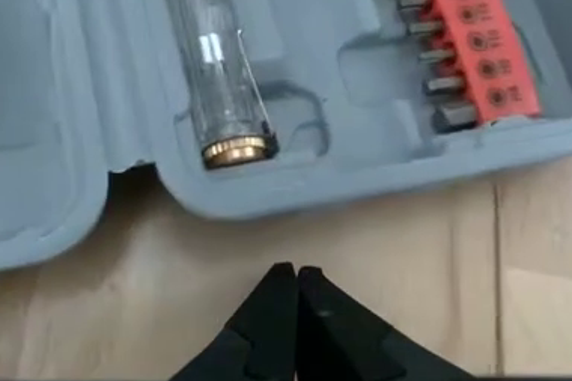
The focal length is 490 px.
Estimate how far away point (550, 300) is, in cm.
13.1
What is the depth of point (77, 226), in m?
0.090
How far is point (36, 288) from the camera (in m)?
0.104
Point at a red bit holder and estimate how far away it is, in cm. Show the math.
Location: (465, 26)
Edges: (431, 49), (511, 22)
Size in the image = √((511 - 431)² + (49 - 22)²) = 84 px
Physical size ≈ 2.1 cm
Distance = focal length × physical size / size in the image = 490 × 2.1 / 84 = 12.2 cm
